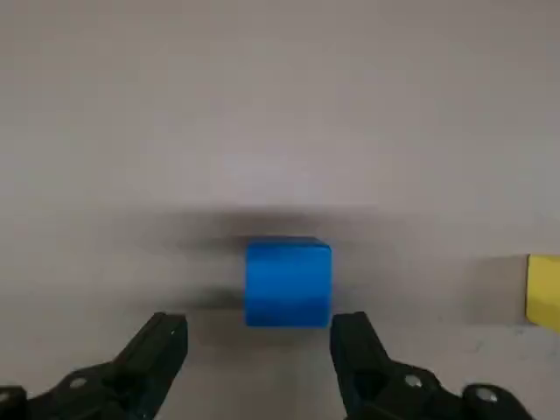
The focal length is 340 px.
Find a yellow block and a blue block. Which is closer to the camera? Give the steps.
Yellow block: pixel (543, 290), depth: about 23.9 cm
Blue block: pixel (287, 282), depth: about 19.0 cm
Comparison: 19.0 < 23.9
Answer: blue block
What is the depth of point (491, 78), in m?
0.246
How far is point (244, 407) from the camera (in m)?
0.244
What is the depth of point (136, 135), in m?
0.233
